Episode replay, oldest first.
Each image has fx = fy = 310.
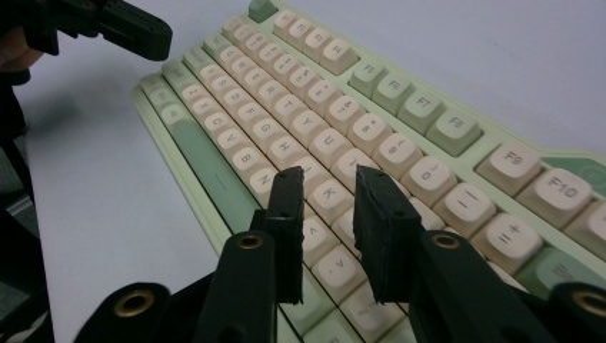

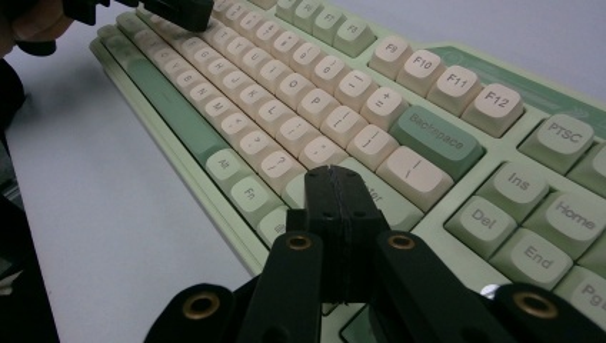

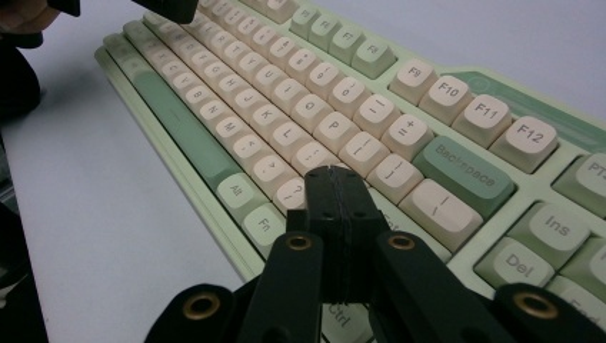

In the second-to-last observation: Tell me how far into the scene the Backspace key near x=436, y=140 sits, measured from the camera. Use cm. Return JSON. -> {"result_cm": 13}
